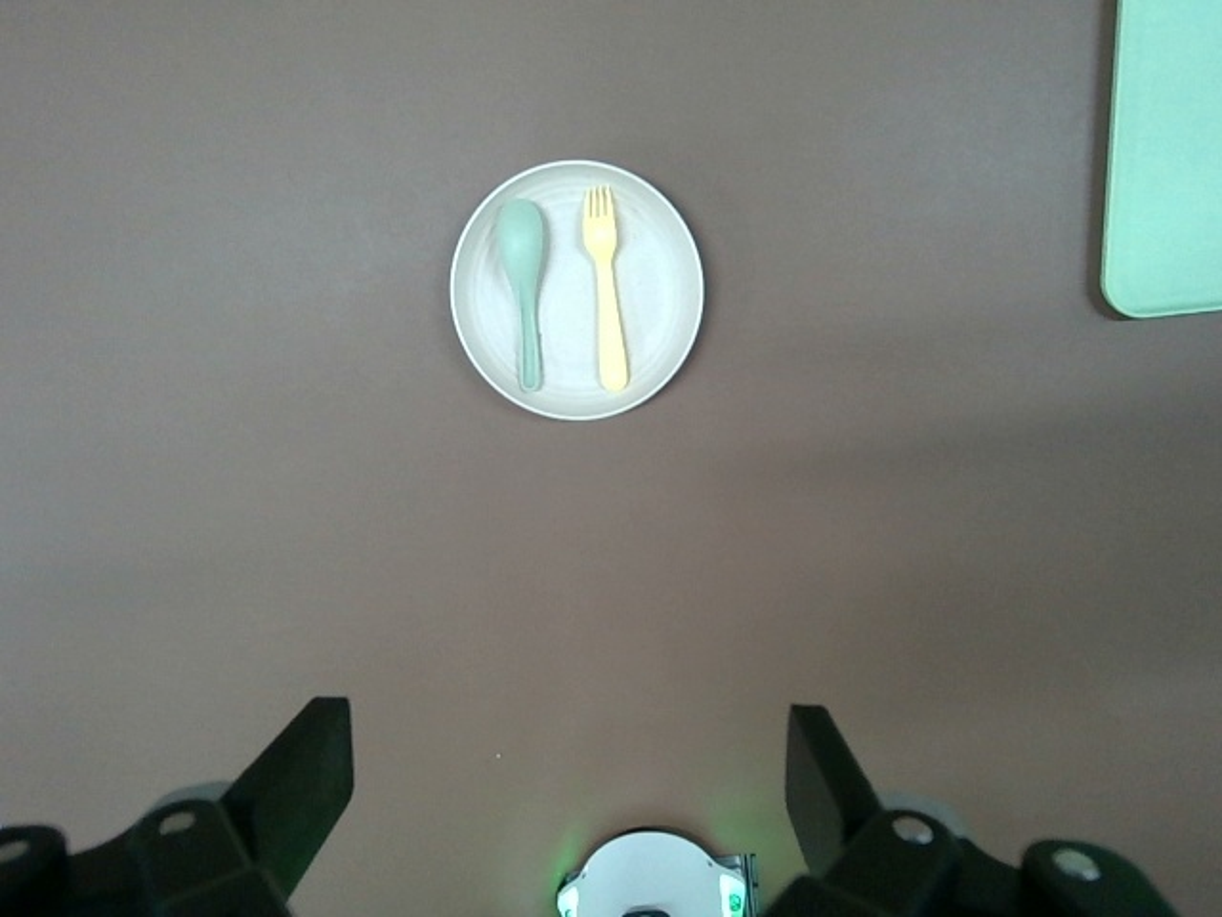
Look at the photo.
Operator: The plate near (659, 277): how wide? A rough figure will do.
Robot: 20 cm.
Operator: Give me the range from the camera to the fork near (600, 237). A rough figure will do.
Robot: 58 cm.
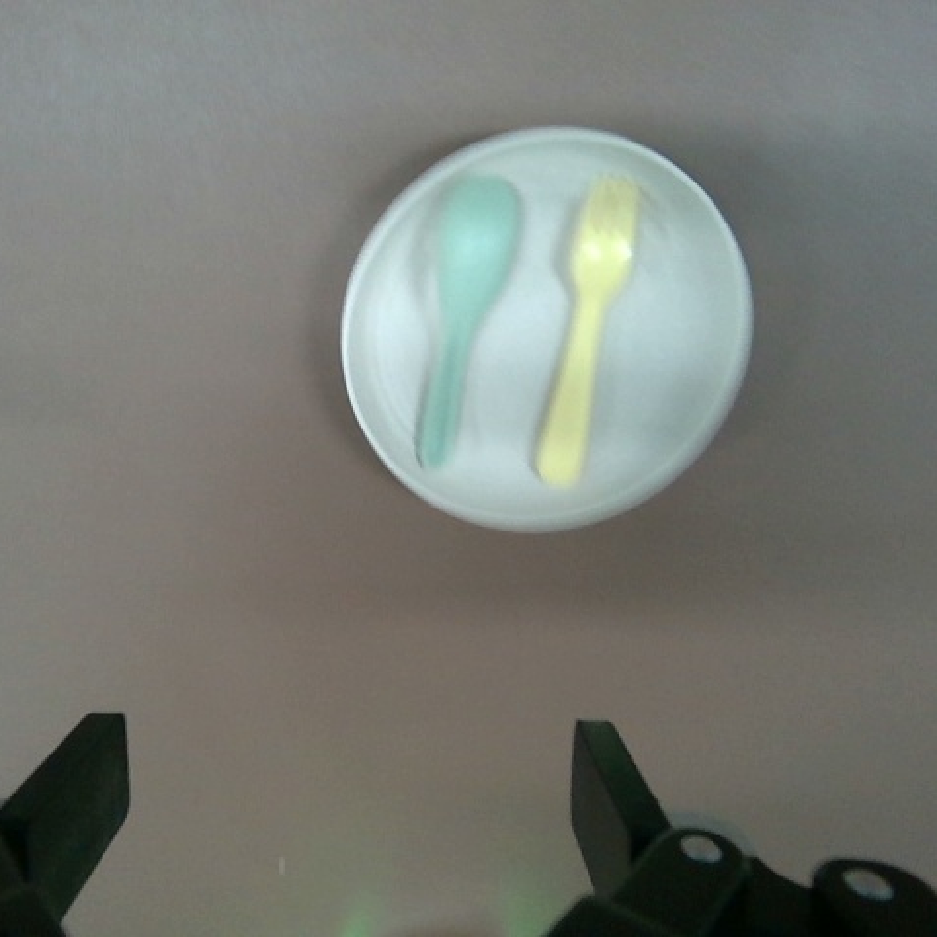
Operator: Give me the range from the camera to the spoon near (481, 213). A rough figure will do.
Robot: 35 cm.
